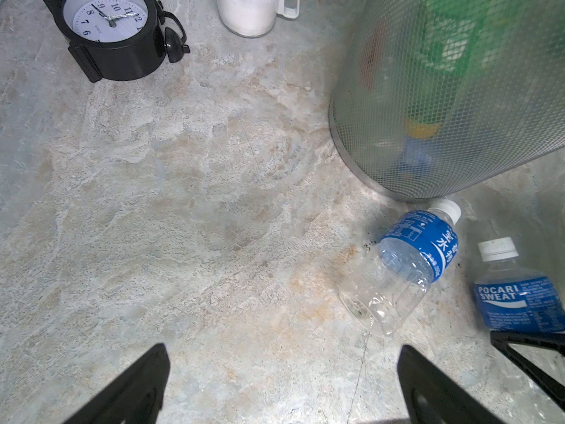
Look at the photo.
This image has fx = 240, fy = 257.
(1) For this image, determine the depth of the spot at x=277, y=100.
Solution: 33 centimetres.
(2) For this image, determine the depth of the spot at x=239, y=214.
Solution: 27 centimetres.
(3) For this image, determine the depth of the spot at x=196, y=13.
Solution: 34 centimetres.
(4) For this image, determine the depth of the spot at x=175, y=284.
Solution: 24 centimetres.
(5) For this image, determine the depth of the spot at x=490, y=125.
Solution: 18 centimetres.
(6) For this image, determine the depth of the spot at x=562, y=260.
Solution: 32 centimetres.
